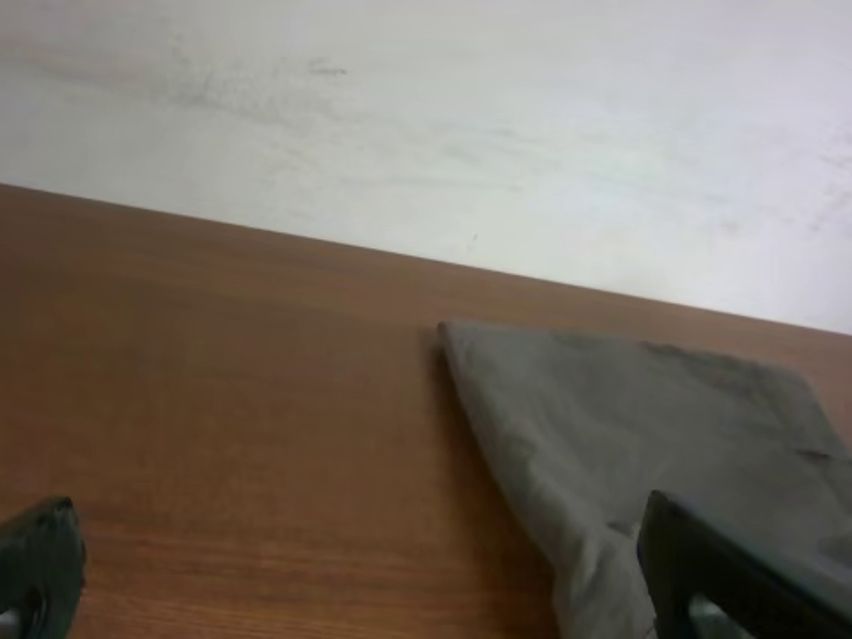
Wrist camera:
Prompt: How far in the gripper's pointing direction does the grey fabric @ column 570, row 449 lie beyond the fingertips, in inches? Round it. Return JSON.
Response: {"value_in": 8}

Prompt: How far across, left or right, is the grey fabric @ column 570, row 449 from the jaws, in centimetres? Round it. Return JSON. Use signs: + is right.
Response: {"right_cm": 12}

